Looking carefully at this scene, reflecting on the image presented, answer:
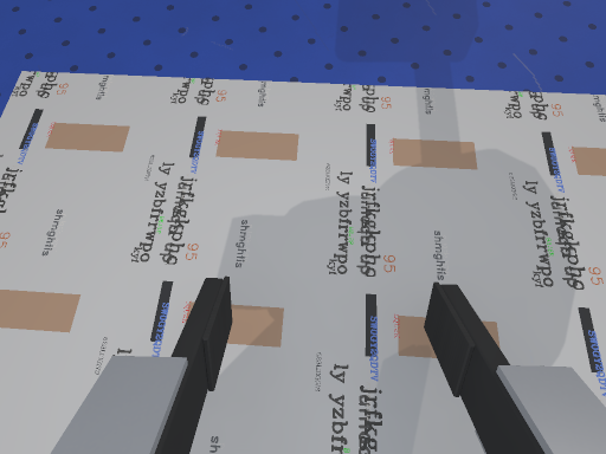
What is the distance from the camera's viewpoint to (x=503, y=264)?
12.7 cm

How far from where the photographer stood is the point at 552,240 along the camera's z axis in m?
0.130

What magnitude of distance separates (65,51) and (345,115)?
0.437ft

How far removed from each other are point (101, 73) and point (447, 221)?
0.162m

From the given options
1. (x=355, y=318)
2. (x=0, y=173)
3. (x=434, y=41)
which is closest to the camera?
(x=355, y=318)

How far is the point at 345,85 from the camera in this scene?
15.8 centimetres

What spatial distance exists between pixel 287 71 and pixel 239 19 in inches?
1.58

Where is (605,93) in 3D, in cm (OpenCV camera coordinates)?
(12.9, -5.7, 15.4)

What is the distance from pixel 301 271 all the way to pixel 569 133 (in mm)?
123

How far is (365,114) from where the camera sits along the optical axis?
152 mm

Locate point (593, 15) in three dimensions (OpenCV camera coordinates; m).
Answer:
(0.137, -0.100, 0.171)

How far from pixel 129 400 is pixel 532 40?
0.206 metres

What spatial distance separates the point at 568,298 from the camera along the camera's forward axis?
12.3 centimetres

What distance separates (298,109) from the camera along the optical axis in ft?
0.504

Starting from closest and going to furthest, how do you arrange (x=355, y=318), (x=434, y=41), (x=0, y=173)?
1. (x=355, y=318)
2. (x=0, y=173)
3. (x=434, y=41)

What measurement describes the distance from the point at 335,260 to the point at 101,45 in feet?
0.489

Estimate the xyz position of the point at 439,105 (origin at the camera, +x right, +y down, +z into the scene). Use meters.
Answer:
(0.058, -0.051, 0.153)

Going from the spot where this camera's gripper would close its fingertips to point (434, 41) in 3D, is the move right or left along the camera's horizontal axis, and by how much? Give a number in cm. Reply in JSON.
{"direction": "right", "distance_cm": 5.2}

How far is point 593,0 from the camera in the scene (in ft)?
0.574

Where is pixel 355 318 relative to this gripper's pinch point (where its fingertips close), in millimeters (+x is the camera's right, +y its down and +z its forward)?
(9, 7, 9)

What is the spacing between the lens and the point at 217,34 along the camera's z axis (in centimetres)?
17.0

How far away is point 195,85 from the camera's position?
0.159 metres

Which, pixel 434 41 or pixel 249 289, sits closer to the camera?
pixel 249 289

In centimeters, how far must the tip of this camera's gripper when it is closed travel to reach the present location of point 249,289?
3.0

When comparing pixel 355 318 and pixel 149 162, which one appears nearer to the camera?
pixel 355 318
